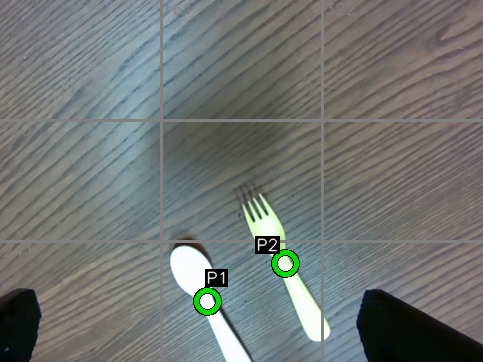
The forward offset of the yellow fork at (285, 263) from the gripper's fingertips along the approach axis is 165 mm.
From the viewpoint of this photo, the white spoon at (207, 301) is 303 mm away.
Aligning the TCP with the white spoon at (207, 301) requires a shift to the right.
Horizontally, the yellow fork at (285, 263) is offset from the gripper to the right.
